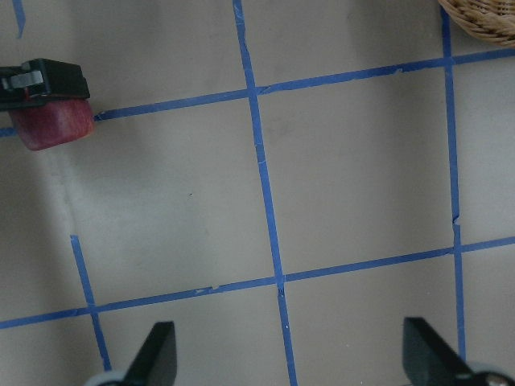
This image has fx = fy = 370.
Operator: Is the maroon apple near (58,122) rightward of where the gripper currently is? True or false?
Robot: False.
Operator: Robot, how far forward along the approach axis is the maroon apple near (58,122) from your fingertips in cm? Leave out the unit.
Robot: 20.7
Operator: In the image, to point at the maroon apple near (58,122), up or down for the end effector?
Robot: up
